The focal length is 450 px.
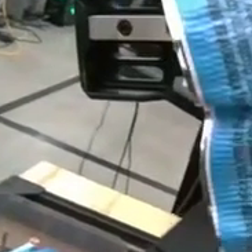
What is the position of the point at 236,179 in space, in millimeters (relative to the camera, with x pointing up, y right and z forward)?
(-9, 19, 76)

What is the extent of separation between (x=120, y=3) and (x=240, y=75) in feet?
0.381

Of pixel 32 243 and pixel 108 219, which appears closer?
pixel 32 243

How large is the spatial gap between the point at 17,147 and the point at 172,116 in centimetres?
138.1

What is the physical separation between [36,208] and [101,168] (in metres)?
2.013

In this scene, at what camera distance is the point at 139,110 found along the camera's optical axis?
11.635ft

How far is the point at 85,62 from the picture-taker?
0.184 meters

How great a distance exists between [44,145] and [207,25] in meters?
2.702

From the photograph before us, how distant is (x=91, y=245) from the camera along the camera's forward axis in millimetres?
625

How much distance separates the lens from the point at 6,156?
2.549m

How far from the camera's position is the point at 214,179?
0.252 feet

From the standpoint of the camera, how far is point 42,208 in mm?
656

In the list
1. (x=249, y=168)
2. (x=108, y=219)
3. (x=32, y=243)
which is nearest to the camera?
(x=249, y=168)

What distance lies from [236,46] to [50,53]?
14.064 ft

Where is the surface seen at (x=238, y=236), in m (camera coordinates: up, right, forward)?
(-0.020, 0.020, 0.077)

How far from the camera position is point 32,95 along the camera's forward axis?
3.345 m

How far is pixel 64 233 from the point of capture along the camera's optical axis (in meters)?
0.646

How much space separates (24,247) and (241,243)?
0.586 metres

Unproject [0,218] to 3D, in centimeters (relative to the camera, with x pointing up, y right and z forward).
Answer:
(-12.6, -16.5, 66.5)

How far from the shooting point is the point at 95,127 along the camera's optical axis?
3.124 metres

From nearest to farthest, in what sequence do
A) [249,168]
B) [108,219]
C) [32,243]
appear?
[249,168], [32,243], [108,219]

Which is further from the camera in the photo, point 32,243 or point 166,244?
point 32,243
